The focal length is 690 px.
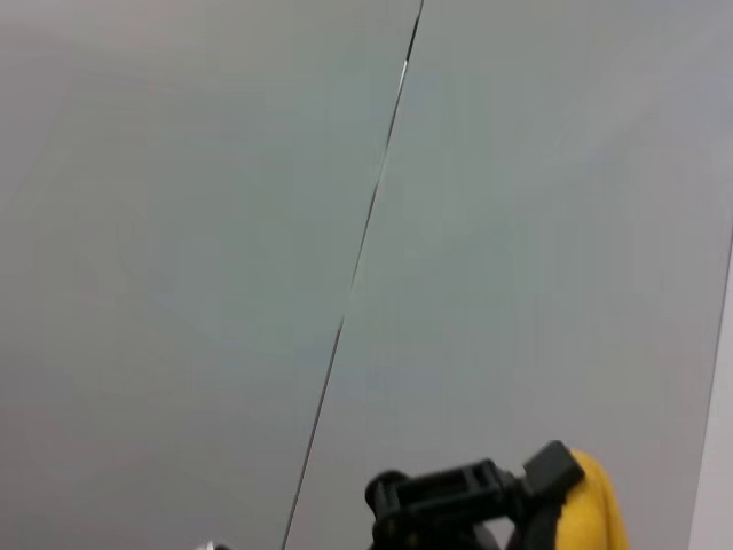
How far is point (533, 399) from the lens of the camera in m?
0.670

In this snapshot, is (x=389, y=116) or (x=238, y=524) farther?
(x=389, y=116)

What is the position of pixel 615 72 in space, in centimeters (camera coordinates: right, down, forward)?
(25.8, -21.8, 74.7)

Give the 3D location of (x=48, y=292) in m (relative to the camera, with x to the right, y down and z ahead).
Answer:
(-0.272, 0.013, 0.586)

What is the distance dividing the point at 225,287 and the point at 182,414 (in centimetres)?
11.4

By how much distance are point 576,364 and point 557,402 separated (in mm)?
44

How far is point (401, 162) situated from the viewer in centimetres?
67.1

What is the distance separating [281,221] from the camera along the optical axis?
2.085ft

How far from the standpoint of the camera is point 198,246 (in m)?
0.616

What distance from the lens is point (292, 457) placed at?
0.601m

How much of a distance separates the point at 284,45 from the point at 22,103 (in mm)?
236

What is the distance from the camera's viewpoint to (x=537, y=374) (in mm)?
676

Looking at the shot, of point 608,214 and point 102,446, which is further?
point 608,214

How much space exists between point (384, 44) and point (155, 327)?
34.6cm

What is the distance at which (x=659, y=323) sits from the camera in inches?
28.64

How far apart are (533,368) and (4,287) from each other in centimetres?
47.7

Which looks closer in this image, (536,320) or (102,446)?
(102,446)

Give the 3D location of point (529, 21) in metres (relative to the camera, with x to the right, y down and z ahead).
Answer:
(0.161, -0.265, 0.725)

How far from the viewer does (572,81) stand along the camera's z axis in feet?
2.398

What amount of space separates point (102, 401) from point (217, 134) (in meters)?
0.253

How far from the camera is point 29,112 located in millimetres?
608
